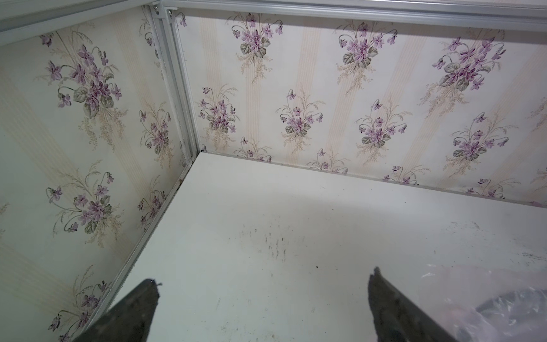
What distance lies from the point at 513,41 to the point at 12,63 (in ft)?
2.585

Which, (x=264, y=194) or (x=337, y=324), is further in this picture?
(x=264, y=194)

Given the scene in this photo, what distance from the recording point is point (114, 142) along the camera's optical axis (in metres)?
0.383

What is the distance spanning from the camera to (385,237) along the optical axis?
50.5 cm

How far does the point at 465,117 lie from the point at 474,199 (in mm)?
225

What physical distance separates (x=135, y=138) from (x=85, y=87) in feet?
0.438

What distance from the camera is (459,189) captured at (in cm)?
64.1

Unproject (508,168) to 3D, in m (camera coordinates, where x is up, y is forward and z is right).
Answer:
(0.006, 0.578, 0.602)

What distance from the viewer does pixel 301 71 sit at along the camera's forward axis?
499 mm

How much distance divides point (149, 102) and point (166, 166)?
0.166 m

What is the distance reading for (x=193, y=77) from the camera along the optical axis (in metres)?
0.532

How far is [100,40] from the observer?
12.67 inches

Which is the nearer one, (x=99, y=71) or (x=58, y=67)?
(x=58, y=67)

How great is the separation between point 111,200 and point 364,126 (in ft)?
1.960

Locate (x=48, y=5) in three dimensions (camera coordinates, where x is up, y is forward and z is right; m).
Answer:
(0.179, 0.231, -0.261)

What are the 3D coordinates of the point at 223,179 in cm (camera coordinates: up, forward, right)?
(-2.2, 58.9, -14.2)

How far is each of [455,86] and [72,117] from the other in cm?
72.8

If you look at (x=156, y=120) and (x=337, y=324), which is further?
(x=156, y=120)

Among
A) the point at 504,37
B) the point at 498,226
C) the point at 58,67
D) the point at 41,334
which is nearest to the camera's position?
the point at 58,67

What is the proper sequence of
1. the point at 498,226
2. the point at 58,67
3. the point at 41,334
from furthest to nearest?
1. the point at 498,226
2. the point at 41,334
3. the point at 58,67

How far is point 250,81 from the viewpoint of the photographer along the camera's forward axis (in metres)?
0.525

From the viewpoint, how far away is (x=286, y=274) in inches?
16.95

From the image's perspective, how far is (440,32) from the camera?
429 millimetres
